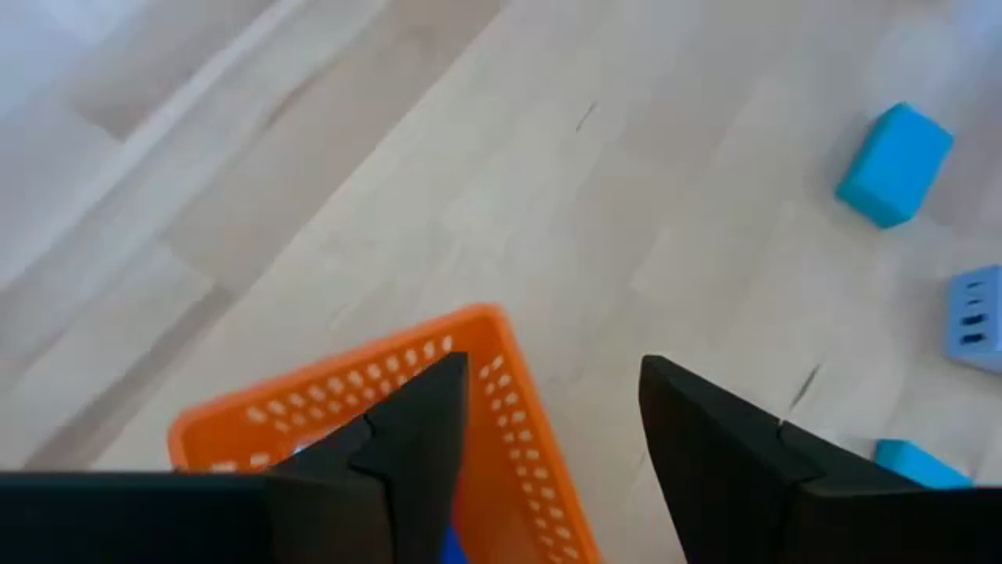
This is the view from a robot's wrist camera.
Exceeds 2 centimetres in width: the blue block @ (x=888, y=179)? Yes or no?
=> Yes
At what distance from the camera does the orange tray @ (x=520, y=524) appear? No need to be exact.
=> Around 21 centimetres
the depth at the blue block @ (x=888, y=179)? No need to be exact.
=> Around 26 centimetres
